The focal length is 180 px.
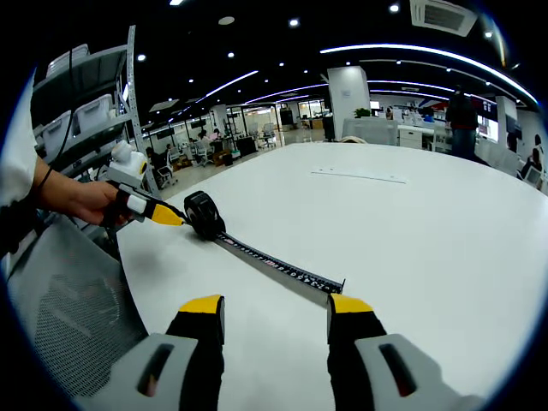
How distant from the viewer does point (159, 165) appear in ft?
11.924

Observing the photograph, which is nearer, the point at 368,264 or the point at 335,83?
the point at 368,264

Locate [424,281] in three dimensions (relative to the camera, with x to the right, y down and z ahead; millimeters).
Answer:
(185, 87, 159)

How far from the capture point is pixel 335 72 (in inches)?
156.16

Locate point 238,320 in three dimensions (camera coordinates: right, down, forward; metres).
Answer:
(-0.043, 0.122, 0.175)

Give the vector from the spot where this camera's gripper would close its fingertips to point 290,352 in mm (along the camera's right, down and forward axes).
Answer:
(9, 72, 9)

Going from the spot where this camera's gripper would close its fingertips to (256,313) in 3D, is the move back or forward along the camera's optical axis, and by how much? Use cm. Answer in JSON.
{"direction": "forward", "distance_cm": 5.5}

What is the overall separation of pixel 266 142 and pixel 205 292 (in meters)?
5.409

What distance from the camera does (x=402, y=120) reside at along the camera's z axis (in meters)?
3.546

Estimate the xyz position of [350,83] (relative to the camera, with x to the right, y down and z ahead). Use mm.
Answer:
(2103, -3681, 3901)

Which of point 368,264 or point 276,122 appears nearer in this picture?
point 368,264

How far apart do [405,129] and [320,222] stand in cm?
301.0

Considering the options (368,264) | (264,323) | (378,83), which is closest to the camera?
(264,323)

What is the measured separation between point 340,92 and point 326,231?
5.514 m

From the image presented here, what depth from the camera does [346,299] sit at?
0.292 feet

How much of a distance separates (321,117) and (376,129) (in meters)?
4.946

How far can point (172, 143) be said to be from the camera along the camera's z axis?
5.158 metres

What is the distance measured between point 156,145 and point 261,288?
6.756 metres

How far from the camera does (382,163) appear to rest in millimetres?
561

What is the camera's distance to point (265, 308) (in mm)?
186

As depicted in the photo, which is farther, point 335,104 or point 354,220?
point 335,104

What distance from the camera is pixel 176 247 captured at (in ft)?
1.063

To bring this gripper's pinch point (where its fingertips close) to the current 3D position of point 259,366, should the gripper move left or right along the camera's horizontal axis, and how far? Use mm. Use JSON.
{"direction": "left", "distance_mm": 21}

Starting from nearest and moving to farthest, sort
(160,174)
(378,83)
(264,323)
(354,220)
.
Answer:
1. (264,323)
2. (354,220)
3. (160,174)
4. (378,83)

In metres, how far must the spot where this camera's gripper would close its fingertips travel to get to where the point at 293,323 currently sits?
0.068

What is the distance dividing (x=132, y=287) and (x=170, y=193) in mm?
3669

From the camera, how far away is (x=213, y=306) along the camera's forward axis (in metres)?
0.089
